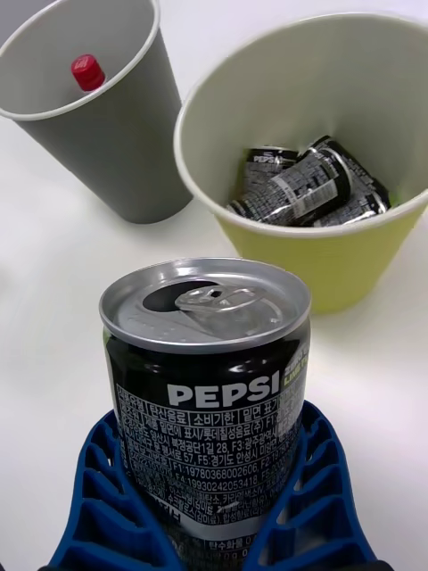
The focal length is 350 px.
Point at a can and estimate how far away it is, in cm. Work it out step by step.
Position in the image: (320, 183)
Endpoints: (279, 174), (311, 223)
Size in the image = sqrt((311 - 279)^2 + (223 - 174)^2) = 59 px
Physical size: about 5.2 cm
Distance = focal length * physical size / size in the image = 350 * 5.2 / 59 = 30.8 cm
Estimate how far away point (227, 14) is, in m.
0.690
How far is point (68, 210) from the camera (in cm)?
59.7
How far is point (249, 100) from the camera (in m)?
0.327
